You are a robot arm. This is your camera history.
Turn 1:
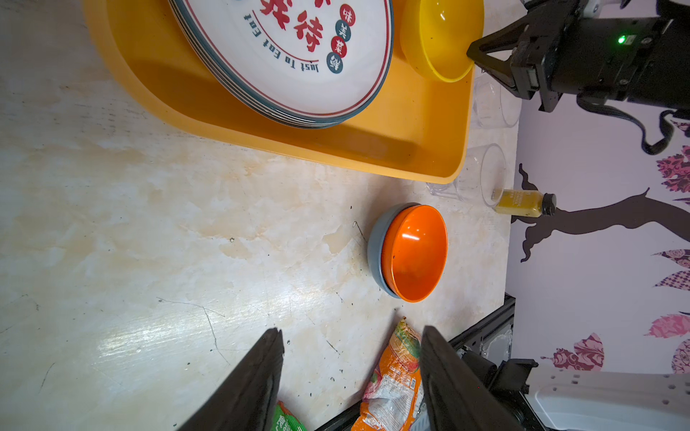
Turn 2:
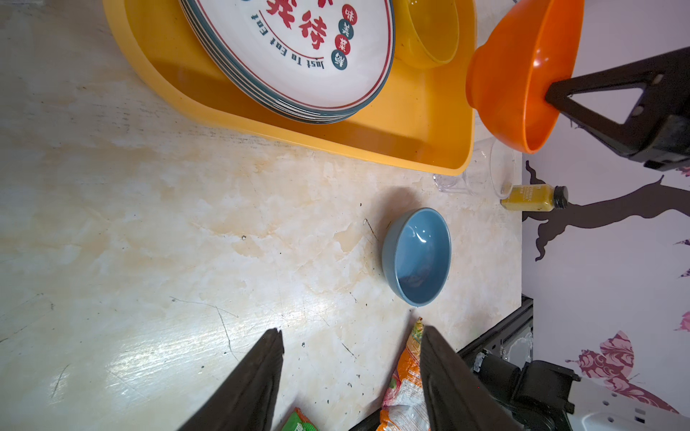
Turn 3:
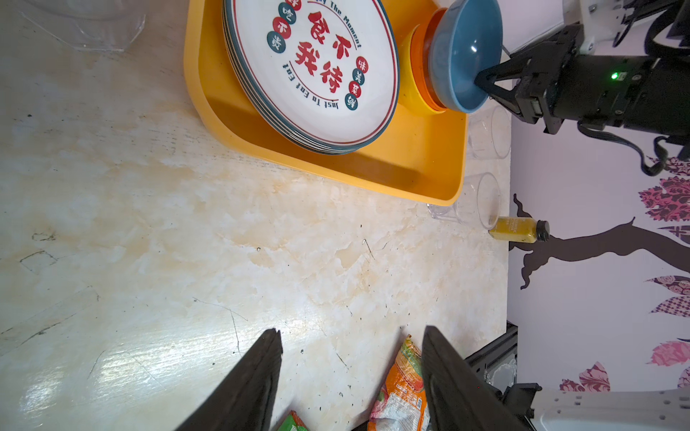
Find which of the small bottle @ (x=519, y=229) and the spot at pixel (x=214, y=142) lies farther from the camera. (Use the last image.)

The small bottle @ (x=519, y=229) is more distant.

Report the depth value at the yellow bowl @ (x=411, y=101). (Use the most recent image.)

32.4 centimetres.

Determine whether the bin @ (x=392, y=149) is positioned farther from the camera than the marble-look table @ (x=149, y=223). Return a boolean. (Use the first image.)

true

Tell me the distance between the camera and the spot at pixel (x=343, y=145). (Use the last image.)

Depth: 25.5 centimetres.

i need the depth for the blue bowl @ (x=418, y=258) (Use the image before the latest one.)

Close to 35.2 centimetres.

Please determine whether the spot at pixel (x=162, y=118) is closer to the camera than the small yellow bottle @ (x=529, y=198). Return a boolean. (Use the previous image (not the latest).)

true

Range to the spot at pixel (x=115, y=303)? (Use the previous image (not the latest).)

Roughly 16.8 centimetres from the viewpoint.

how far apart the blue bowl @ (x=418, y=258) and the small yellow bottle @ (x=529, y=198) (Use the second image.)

32.1 centimetres or so.

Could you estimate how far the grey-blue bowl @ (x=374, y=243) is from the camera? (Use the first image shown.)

Depth: 29.1 centimetres.

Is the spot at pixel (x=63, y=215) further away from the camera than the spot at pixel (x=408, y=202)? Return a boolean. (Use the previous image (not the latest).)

false

